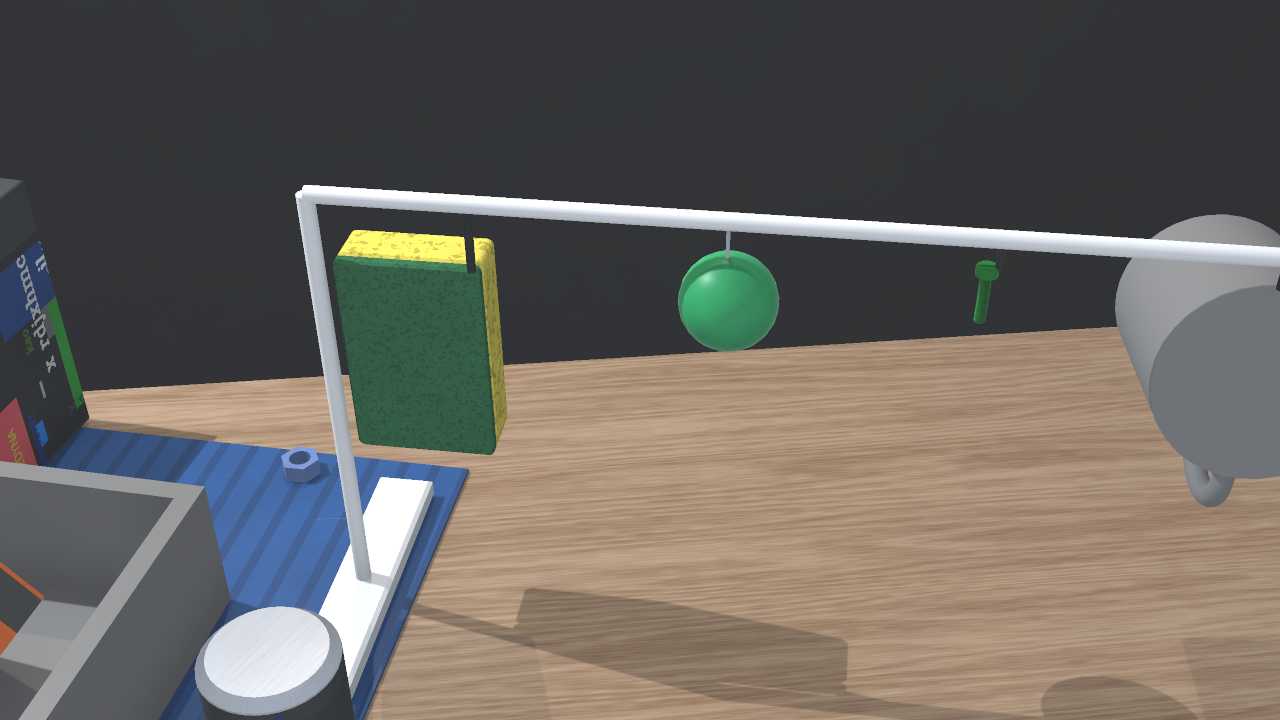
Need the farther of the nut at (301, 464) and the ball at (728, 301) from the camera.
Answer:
nut
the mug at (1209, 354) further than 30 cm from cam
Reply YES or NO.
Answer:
YES
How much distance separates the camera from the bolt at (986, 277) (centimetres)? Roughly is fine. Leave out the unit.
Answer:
58
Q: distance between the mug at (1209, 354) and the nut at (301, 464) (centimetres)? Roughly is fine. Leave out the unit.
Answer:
48
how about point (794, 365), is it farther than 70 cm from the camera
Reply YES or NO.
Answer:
YES
